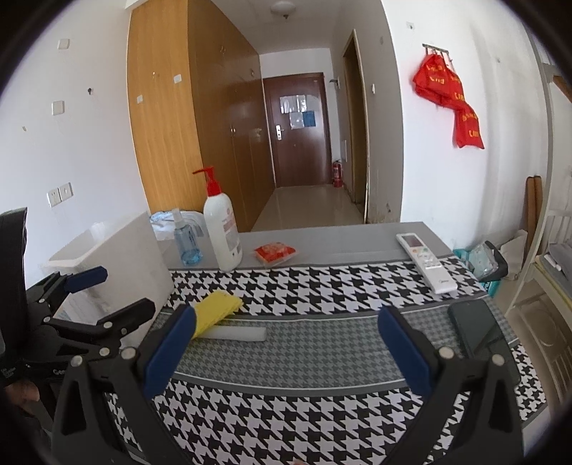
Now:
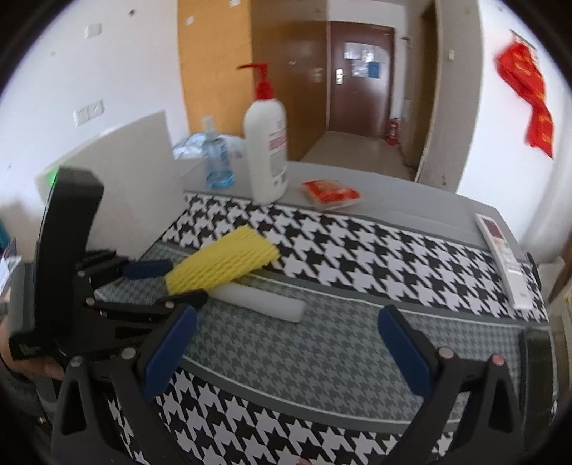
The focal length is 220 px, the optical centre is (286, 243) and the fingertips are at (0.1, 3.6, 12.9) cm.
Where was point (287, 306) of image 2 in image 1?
[255, 332]
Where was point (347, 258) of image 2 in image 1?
[291, 295]
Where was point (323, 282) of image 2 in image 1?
[276, 314]
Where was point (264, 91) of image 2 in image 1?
[213, 188]
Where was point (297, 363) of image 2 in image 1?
[268, 363]
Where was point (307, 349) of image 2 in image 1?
[273, 354]
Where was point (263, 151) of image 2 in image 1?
[220, 233]
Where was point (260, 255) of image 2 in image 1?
[231, 305]
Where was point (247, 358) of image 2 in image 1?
[235, 368]
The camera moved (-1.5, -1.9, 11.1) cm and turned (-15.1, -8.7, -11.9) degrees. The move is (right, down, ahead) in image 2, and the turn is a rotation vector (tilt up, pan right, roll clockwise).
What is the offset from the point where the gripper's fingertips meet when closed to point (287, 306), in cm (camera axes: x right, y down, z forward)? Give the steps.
Same point in image 1: (255, 332)
Lens distortion: too large to triangulate
Estimated depth ≈ 17.8 cm
Right of the camera = (x - centre x) · depth / focal length = (287 - 286) · 17.8 / 220 = 0.1 cm
Down from the camera = (y - centre y) · depth / focal length = (306 - 243) · 17.8 / 220 = 5.1 cm
From the fingertips = (right, down, depth) - fingertips = (0.1, 5.1, 17.8) - (0.1, 3.6, 12.9) = (0.0, 1.5, 4.9) cm
Is that point where the fingertips would close? no
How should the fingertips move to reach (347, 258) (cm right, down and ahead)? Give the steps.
Same point in image 1: (291, 295)
Lens distortion: too large to triangulate
Estimated depth ≈ 22.9 cm
Right of the camera ≈ 6.6 cm
Down from the camera ≈ 1.6 cm
From the fingertips = (right, down, depth) - fingertips = (6.6, 1.6, 22.9) - (0.1, 3.6, 12.9) = (6.5, -2.0, 10.0) cm
Is that point where the fingertips would close? no
